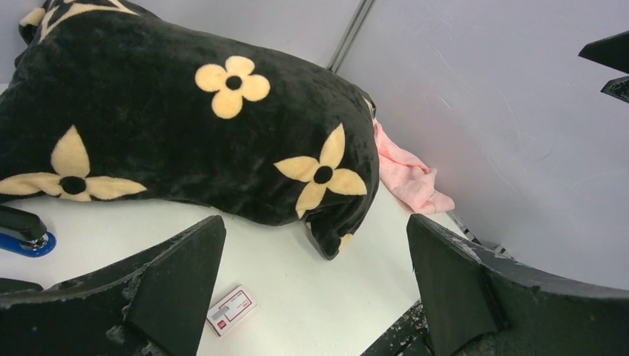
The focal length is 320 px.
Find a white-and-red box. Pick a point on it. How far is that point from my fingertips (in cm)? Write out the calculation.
Where the fingertips would meet: at (315, 219), depth ≈ 14.9 cm
White-and-red box: at (236, 304), depth ≈ 47.6 cm
Ahead = object depth − fingertip depth = 47.6 − 14.9 = 32.7 cm
Right of the fingertips ≈ -12.1 cm
Down from the fingertips ≈ 16.8 cm
Total distance = √(ahead² + right² + down²) = √(32.7² + (-12.1)² + 16.8²) = 38.7 cm
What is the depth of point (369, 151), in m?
0.57
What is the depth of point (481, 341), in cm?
8.2
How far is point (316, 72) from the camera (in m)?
0.58
